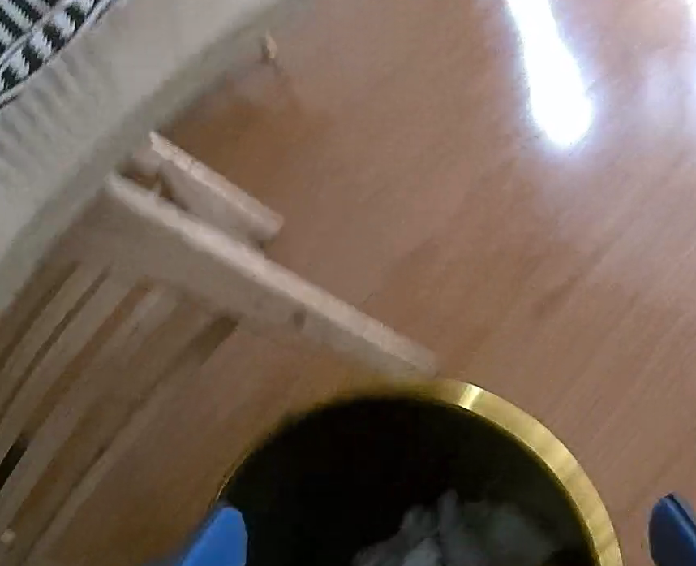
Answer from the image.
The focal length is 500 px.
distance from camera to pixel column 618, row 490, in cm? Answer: Depth: 41.8 centimetres.
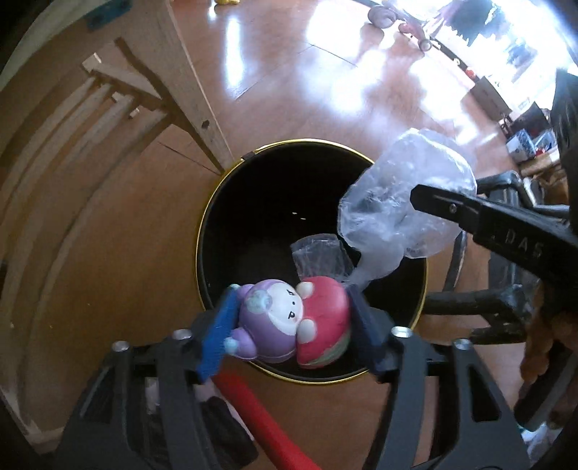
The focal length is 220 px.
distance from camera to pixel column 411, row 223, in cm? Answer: Depth: 14.0 centimetres.
